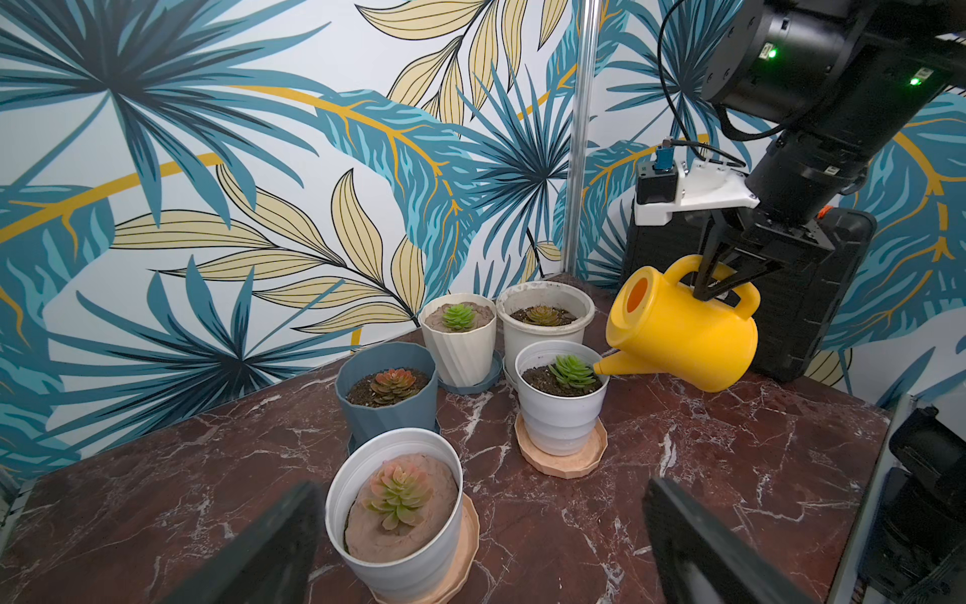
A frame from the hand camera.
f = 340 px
How far must I translate sideways so my jaws align with the white pot located at (560, 419), in inches? Positive means right. -> 4.0
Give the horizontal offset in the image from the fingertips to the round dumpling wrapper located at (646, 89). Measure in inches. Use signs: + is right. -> Can't see any round dumpling wrapper
Is the green succulent located at (571, 372) beyond where the jaws end up after a 20 inches advance along their pointing direction? Reply YES or NO. -> NO
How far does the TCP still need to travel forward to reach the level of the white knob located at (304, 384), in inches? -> Can't see any white knob
Please report the left/right offset of the yellow watering can located at (685, 341) from the gripper. Measure in inches. Use signs: + is right. -> 8.2
